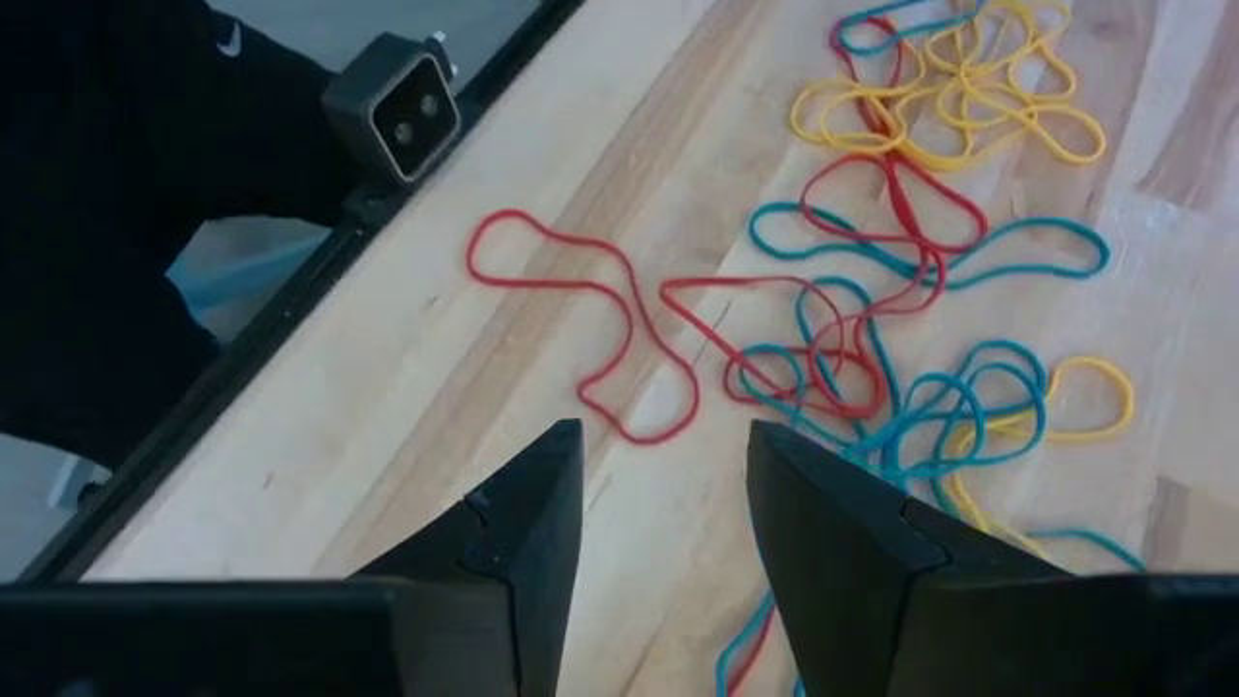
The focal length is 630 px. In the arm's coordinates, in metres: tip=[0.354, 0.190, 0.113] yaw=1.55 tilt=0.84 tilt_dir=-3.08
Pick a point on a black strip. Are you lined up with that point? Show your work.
Black strip: at (62, 562)
Where the gripper would land, going straight down: (677, 563)
Gap right in the picture ≈ -0.221 m
Gap up in the picture ≈ -0.002 m
Picture right, in the arm's axes = (cos(yaw), sin(yaw)) = (cos(1.55), sin(1.55)) = (0.021, 1.000)
Picture up, in the arm's axes = (-sin(yaw), cos(yaw)) = (-1.000, 0.021)
Move = gap right × picture right + gap up × picture up = -0.221 × (0.021, 1.000) + (-0.002) × (-1.000, 0.021) = (-0.003, -0.221) m
Goal = tip + move = (0.354, 0.190) + (-0.003, -0.221) = (0.351, -0.031) m
Distance to move = √((-0.003)² + (-0.221)²) = 0.221 m
Lined up (within 0.02 m)? 0.221 ≥ 0.02, so no
